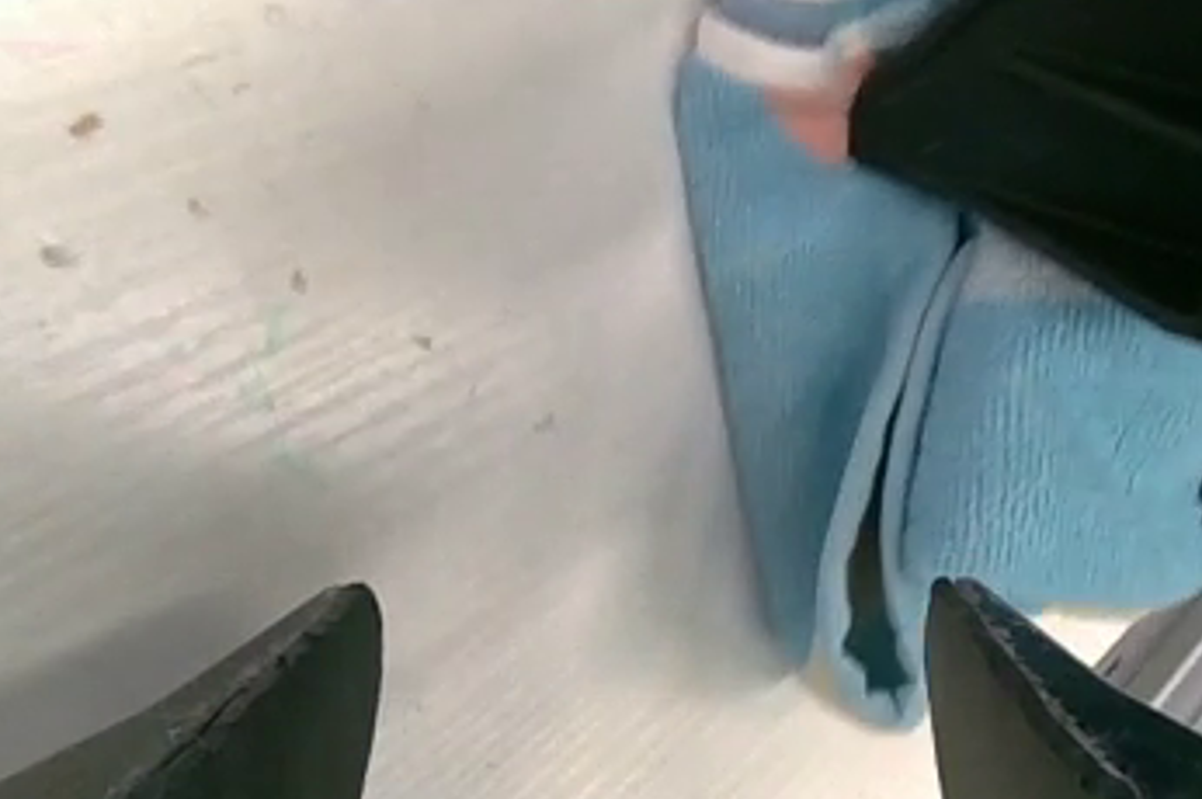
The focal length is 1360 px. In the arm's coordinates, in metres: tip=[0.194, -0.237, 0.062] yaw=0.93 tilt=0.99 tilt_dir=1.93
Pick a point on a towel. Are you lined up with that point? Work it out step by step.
Towel: pixel (943, 408)
Where the gripper would land if lowered vertically: (415, 529)
Offset right in the picture ≈ 0.062 m
Offset up in the picture ≈ 0.017 m
Picture right, in the arm's axes = (cos(yaw), sin(yaw)) = (cos(0.93), sin(0.93)) = (0.598, 0.802)
Picture up, in the arm's axes = (-sin(yaw), cos(yaw)) = (-0.802, 0.598)
Move = offset right × picture right + offset up × picture up = 0.062 × (0.598, 0.802) + 0.017 × (-0.802, 0.598) = (0.023, 0.060) m
Goal = tip + move = (0.194, -0.237) + (0.023, 0.060) = (0.217, -0.177) m
Distance to move = √(0.023² + 0.060²) = 0.064 m
Lined up (within 0.02 m)? 0.064 ≥ 0.02, so no
